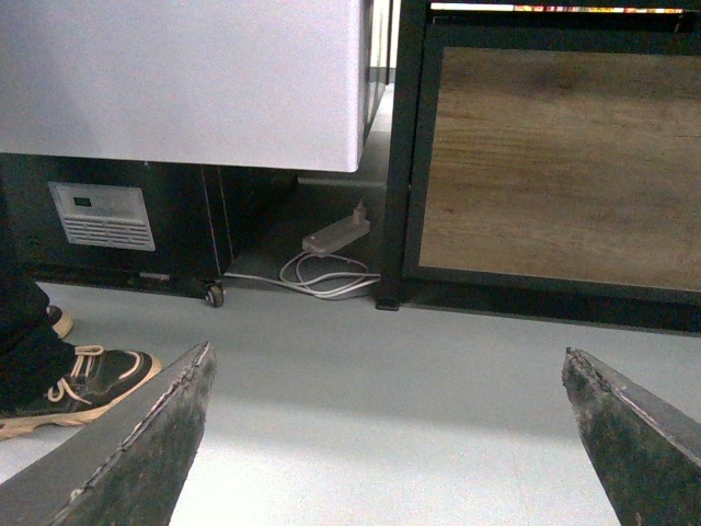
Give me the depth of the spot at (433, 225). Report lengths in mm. 852 millimeters
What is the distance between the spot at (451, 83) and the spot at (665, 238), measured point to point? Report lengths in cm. 49.1 centimeters
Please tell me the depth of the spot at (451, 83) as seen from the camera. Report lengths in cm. 72.3 centimeters
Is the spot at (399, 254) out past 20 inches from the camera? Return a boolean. True
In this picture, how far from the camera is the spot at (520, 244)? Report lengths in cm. 84.9 centimeters
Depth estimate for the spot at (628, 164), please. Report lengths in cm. 75.2 centimeters
